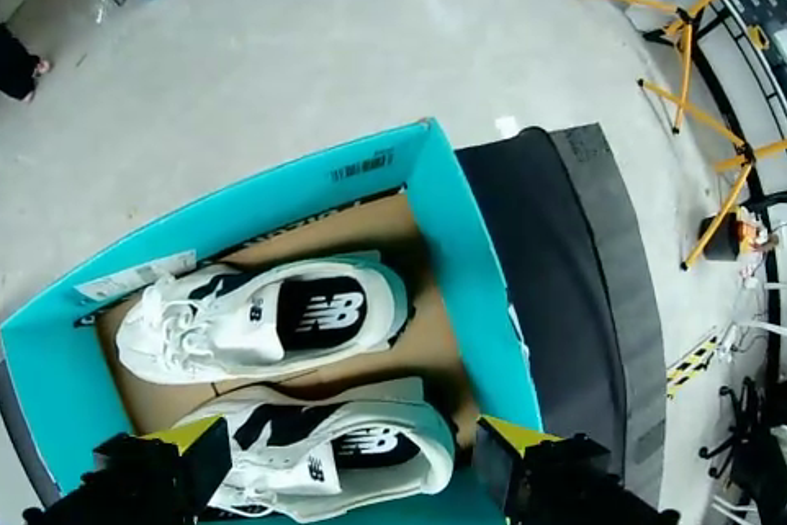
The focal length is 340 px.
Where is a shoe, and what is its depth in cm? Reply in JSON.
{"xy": [221, 323], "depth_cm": 24.2}
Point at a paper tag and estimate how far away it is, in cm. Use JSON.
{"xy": [123, 282], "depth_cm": 24.6}
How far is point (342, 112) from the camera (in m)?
1.091
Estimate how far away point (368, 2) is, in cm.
107.0
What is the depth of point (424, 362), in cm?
32.1
